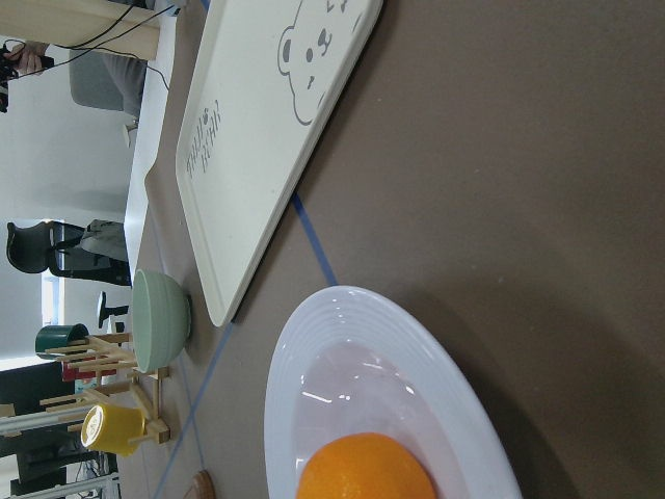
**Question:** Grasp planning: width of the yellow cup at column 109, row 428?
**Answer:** About 9.4 centimetres.

